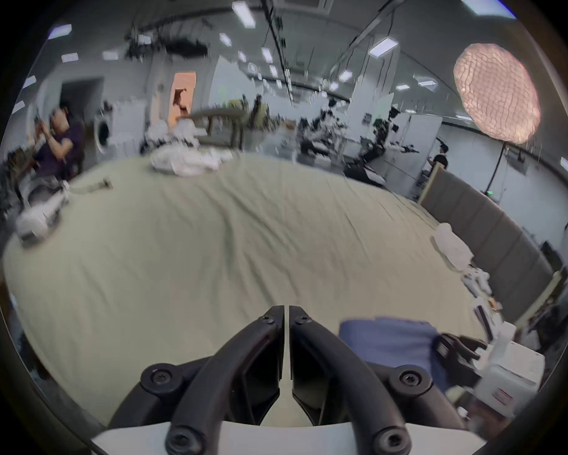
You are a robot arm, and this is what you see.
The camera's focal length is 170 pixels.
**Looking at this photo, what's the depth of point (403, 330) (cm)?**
23.1

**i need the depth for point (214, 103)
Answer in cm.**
532.8

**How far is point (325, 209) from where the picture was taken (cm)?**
54.1

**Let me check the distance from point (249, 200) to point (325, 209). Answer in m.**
0.238

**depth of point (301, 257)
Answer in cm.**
33.9

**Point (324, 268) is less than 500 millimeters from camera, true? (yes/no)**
Yes.

